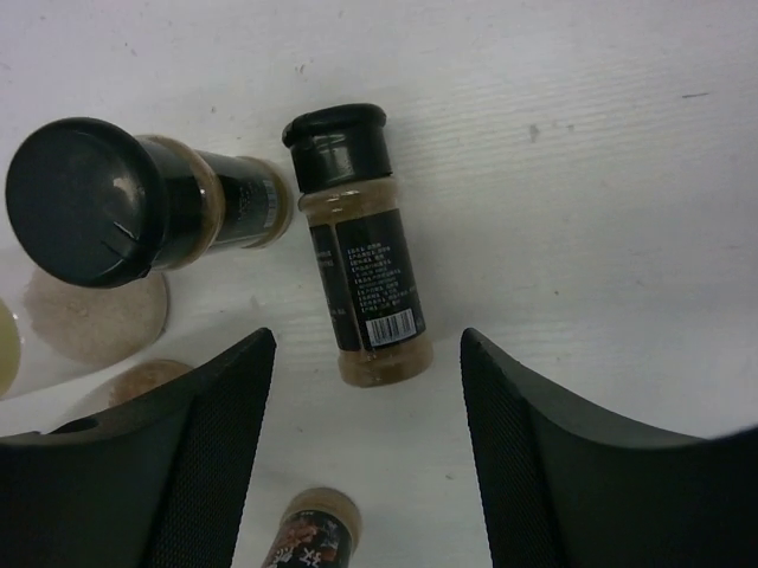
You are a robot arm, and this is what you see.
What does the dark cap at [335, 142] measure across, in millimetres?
33
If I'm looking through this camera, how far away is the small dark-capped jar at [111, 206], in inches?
4.0
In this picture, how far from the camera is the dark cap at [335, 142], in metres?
0.162
